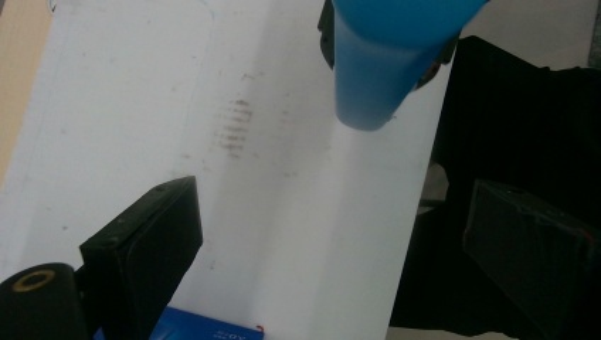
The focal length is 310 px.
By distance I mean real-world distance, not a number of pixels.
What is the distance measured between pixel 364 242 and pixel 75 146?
378mm

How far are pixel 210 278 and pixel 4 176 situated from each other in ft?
0.948

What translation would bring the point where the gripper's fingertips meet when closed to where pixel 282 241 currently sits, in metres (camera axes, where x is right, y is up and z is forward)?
(-0.031, -0.078, 0.258)

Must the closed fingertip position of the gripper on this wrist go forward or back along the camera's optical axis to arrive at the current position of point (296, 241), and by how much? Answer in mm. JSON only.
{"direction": "forward", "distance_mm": 258}

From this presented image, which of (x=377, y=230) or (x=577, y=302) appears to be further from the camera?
(x=377, y=230)

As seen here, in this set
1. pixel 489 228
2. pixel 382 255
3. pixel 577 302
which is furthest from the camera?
pixel 382 255

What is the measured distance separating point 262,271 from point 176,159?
0.568 feet

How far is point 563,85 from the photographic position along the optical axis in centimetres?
42.1

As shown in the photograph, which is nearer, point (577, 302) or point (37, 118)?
point (577, 302)

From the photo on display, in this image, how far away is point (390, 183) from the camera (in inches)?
14.71

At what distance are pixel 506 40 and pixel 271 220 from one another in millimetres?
1128

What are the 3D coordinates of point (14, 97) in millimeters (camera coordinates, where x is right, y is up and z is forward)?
(-355, 91, 379)

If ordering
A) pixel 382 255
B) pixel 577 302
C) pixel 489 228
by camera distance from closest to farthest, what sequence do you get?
1. pixel 577 302
2. pixel 489 228
3. pixel 382 255

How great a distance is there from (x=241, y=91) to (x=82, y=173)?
0.223 m

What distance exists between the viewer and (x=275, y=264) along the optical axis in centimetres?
37.1

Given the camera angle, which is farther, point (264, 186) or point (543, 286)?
point (264, 186)

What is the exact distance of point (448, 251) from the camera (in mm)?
400

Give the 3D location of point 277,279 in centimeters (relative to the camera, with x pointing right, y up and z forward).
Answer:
(-2.9, -13.1, 37.0)

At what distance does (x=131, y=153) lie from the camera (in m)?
0.380

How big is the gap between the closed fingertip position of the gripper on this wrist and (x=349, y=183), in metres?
0.266

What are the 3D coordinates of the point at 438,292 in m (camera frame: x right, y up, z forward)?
(0.184, -0.163, 0.408)

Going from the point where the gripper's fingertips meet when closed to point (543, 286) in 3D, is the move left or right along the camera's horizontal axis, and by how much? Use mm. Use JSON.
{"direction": "right", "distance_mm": 45}

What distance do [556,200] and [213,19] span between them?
47.3 cm

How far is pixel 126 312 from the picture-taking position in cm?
6.4

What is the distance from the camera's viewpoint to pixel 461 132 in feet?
1.466

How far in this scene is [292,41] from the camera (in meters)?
0.384

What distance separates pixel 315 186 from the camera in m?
0.375
